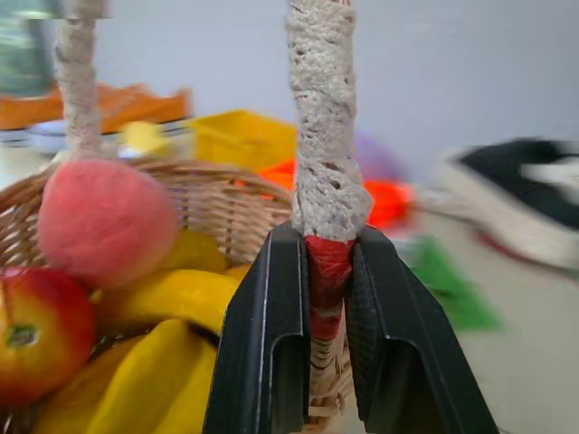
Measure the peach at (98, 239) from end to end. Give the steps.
Real span ≈ 6.1 cm
Endpoints: (81, 278), (130, 167)
Span in pixels = √((130 − 81)² + (278 − 167)²) = 121 px
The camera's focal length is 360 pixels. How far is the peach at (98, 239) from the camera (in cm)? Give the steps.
Depth = focal length × real span / span in pixels = 360 × 6.1 / 121 = 18.1 cm
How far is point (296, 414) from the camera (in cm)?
6.3
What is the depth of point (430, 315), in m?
0.06
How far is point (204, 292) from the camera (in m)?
0.19
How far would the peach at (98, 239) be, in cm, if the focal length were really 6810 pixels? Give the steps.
Depth = focal length × real span / span in pixels = 6810 × 6.1 / 121 = 343.3 cm
